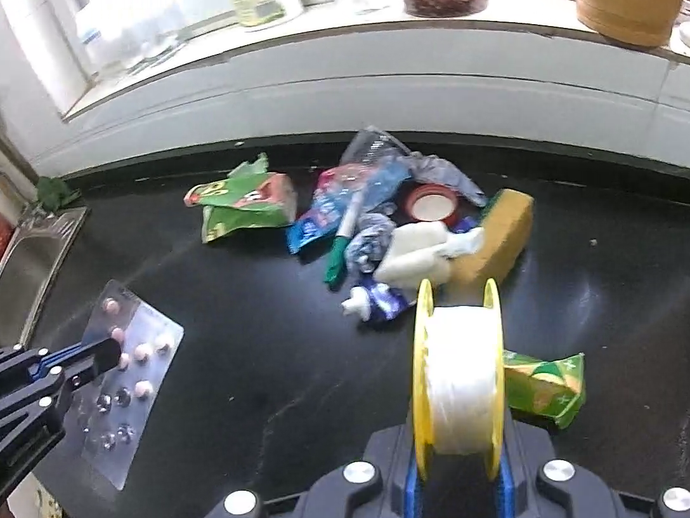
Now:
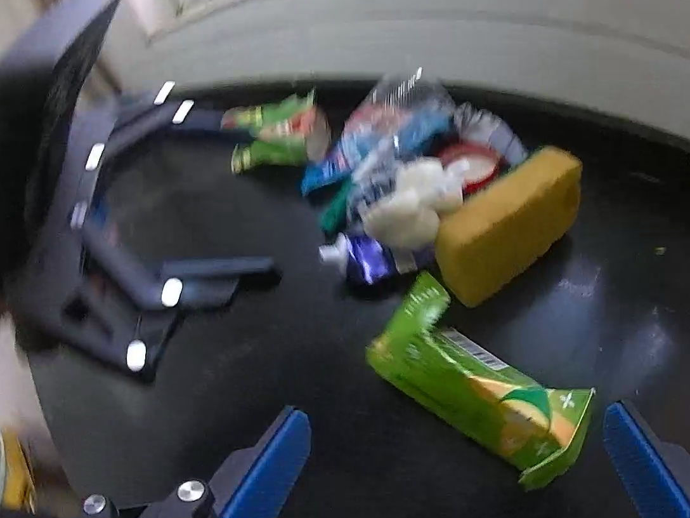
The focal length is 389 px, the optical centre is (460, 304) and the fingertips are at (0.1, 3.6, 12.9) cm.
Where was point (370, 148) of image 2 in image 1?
[347, 204]
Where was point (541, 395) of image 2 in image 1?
[553, 366]
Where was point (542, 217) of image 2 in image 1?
[514, 243]
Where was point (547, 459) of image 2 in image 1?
[568, 405]
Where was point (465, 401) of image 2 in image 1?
[504, 385]
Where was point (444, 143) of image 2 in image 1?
[407, 189]
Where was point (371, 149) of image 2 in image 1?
[349, 205]
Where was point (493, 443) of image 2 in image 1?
[528, 406]
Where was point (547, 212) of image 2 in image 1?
[516, 239]
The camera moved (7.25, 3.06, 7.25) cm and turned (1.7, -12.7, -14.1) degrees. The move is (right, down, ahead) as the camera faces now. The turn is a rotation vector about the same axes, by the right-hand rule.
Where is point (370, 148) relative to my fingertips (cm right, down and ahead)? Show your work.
Match in image 1: (347, 204)
Lens distortion: significant, but it mostly cancels in the depth
Without the rotation = (347, 204) rotated by (-1.7, 12.7, 14.1) degrees = (461, 206)
Parallax in x = 461 - 370 = 91 px
Pixels from centre = 461 - 460 = 1 px
Depth = (focal length * move right - pixels from centre * move ahead) / parallax = (389 * 7.25 - 1 * 7.25) / 91 = (2820.25 - 7.25) / 91 = 2813 / 91 = 30.9 cm
Right of the camera: about -7.7 cm
Down from the camera: about -13.4 cm
From the fingertips = (right, down, depth) - fingertips = (-7.7, -13.4, 30.9) - (0.1, 3.6, 12.9) = (-7.8, -17.0, 18.0) cm
Between the fingers? no
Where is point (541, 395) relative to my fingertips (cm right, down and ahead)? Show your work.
Match in image 1: (553, 366)
Lens distortion: small
Without the rotation = (553, 366) rotated by (-1.7, 12.7, 14.1) degrees = (629, 417)
Parallax in x = 629 - 541 = 88 px
Pixels from centre = 629 - 460 = 169 px
Depth = (focal length * move right - pixels from centre * move ahead) / parallax = (389 * 7.25 - 169 * 7.25) / 88 = (2820.25 - 1225.25) / 88 = 1595 / 88 = 18.1 cm
Right of the camera: about 3.9 cm
Down from the camera: about 4.4 cm
From the fingertips = (right, down, depth) - fingertips = (3.9, 4.4, 18.1) - (0.1, 3.6, 12.9) = (3.8, 0.8, 5.2) cm
Between the fingers? no
